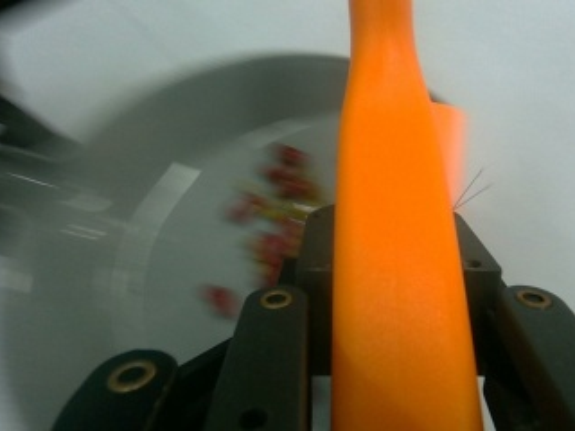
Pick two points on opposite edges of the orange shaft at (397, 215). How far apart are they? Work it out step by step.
True size ~ 2.5 cm
Endpoints: (335, 215), (453, 215)
Apparent size = 453 - 335 = 118 px
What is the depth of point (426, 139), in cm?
8.8
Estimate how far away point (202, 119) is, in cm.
19.8
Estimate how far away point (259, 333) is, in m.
0.065
